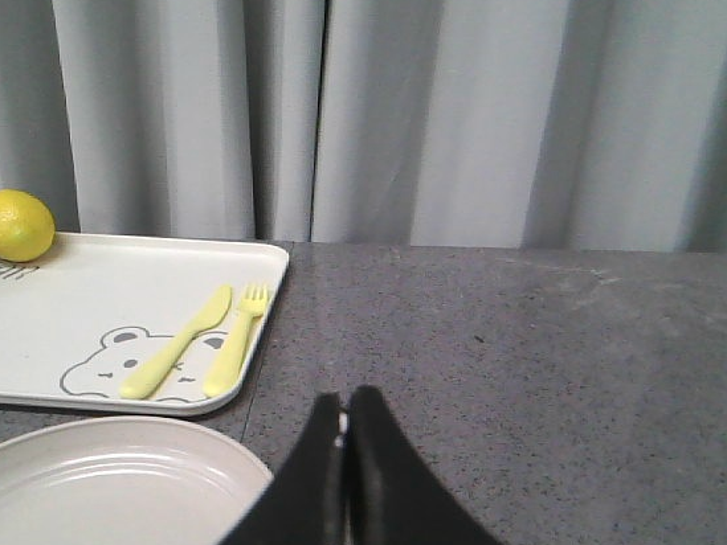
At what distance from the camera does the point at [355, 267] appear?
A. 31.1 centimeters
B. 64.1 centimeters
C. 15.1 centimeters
B. 64.1 centimeters

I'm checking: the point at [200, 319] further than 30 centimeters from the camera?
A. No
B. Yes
B. Yes

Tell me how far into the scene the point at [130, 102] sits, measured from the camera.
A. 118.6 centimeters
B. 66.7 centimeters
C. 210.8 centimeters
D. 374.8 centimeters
B. 66.7 centimeters

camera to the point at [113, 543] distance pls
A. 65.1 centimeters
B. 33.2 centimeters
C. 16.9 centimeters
B. 33.2 centimeters

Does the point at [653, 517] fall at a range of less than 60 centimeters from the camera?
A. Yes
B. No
A. Yes

